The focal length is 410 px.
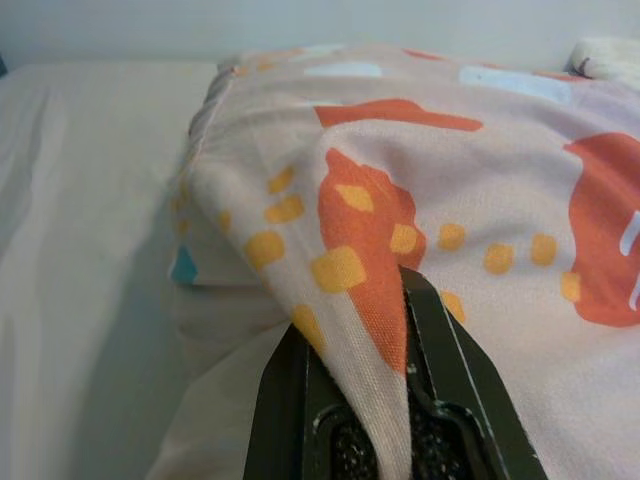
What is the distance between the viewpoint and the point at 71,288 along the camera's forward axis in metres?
0.33

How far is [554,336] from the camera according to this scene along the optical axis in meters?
0.11

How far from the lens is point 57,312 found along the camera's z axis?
12.44 inches

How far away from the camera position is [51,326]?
12.06 inches

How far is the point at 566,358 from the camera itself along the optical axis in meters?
0.10

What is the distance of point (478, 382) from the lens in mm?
64

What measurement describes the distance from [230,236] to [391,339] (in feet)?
0.14

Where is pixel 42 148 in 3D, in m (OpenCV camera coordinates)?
(-0.331, -0.107, 0.487)

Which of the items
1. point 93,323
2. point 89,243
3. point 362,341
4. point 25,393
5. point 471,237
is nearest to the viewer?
point 362,341

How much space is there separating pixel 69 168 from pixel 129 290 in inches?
8.55

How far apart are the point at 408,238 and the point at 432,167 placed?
0.02 m

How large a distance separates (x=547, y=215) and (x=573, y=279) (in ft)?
0.07

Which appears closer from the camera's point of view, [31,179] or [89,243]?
[89,243]

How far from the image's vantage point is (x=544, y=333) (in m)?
0.11

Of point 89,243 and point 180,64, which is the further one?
point 180,64

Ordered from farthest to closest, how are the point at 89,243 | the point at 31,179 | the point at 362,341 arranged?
the point at 31,179, the point at 89,243, the point at 362,341

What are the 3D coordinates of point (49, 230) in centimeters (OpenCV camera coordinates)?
(-25.6, -0.8, 38.6)

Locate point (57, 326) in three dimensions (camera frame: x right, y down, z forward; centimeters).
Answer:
(-19.7, 6.5, 30.6)

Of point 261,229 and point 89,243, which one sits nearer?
point 261,229

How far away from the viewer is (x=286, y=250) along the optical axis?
7.6 centimetres

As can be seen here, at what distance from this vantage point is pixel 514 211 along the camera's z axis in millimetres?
120

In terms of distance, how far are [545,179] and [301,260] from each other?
9.4 centimetres

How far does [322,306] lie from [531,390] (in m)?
0.06
